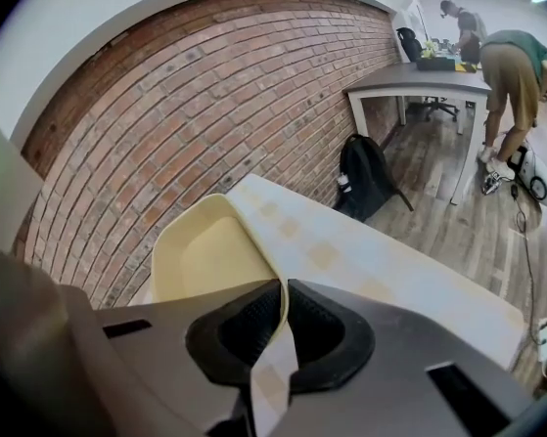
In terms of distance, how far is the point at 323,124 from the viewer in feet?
2.34

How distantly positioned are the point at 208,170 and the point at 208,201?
1.412ft

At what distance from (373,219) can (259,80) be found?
41.19 inches

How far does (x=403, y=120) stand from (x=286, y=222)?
2187 millimetres

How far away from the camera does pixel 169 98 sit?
1.168ft

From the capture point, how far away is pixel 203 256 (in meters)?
0.17

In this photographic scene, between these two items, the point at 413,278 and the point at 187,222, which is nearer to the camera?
the point at 413,278

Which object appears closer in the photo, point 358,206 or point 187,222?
point 187,222

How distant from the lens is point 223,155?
540 mm

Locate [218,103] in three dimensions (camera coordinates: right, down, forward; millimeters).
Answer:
(-210, -421, 443)

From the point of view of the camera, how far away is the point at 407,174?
0.91 metres

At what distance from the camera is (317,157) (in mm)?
788

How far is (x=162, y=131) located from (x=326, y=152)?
32.19 inches

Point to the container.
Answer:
(209, 252)

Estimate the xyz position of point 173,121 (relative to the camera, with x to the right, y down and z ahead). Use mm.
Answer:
(-349, -324, 399)

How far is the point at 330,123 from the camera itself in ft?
2.41

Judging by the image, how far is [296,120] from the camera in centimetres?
62.9

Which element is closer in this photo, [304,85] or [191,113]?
[191,113]
